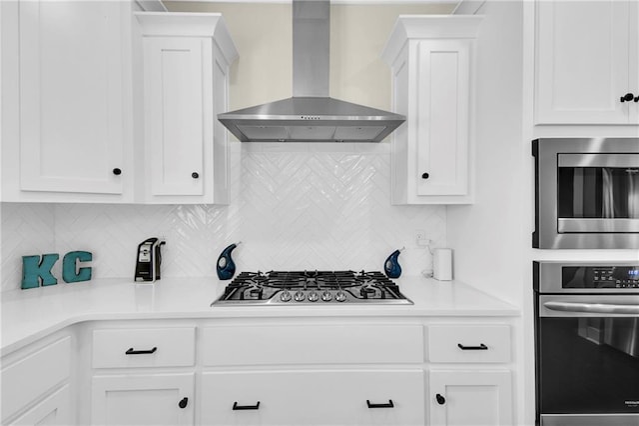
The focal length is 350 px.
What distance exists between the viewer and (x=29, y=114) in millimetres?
1475

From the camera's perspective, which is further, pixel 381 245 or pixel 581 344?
pixel 381 245

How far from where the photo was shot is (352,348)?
4.96 ft

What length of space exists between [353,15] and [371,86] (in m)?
0.47

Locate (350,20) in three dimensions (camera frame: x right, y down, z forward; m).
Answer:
(0.20, -1.25, 2.29)

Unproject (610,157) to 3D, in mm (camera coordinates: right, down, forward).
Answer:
(1168, -222, 1419)

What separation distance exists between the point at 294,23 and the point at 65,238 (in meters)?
1.85

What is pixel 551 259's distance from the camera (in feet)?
4.76

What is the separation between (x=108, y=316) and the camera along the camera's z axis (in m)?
1.44

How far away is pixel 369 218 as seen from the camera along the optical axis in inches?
89.4

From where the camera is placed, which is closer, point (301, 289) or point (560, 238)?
point (560, 238)

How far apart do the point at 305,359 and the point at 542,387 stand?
3.23 ft

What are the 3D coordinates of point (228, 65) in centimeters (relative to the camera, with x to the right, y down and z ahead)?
(-58, -93, 223)

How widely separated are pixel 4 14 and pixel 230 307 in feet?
4.82

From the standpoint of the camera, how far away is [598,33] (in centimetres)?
143

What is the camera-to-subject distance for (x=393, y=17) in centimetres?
228

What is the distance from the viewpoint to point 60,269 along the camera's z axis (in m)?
2.10

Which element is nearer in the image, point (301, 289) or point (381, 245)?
point (301, 289)

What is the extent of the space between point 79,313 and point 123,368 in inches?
11.3

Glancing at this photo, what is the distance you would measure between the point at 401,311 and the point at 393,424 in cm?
48

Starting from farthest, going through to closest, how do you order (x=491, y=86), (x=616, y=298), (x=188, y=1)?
(x=188, y=1), (x=491, y=86), (x=616, y=298)

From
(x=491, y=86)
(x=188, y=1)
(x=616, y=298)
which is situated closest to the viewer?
(x=616, y=298)

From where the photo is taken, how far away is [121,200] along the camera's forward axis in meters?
1.78
